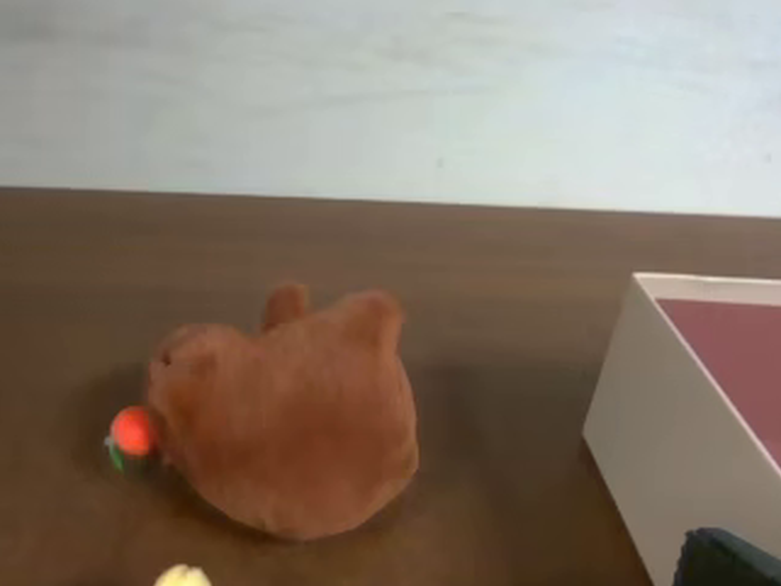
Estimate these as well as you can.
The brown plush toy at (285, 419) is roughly 11.1 cm across.
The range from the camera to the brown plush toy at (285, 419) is 29.7 cm.
